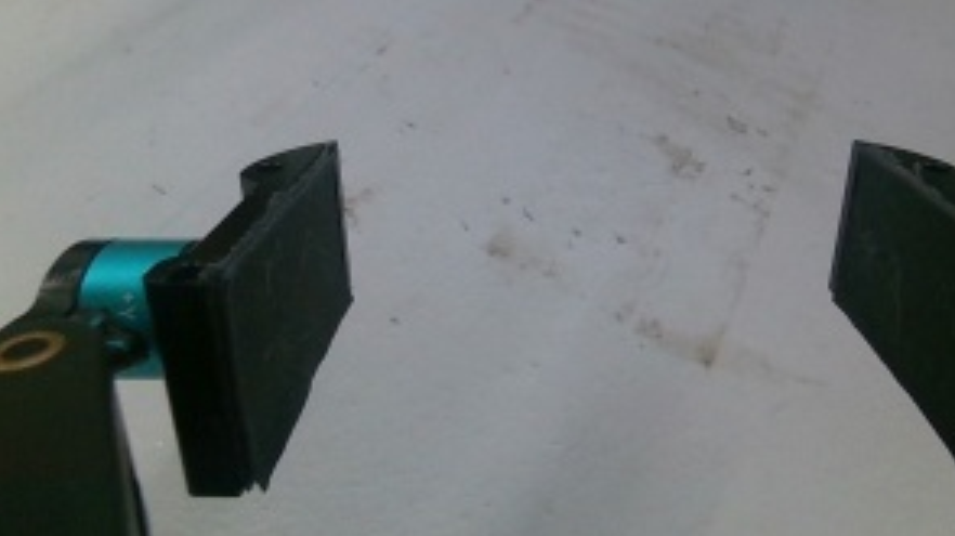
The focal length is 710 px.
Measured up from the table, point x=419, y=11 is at 0.0 centimeters.
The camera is 18.4 centimeters above the table.
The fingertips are 9.3 centimeters off the table.
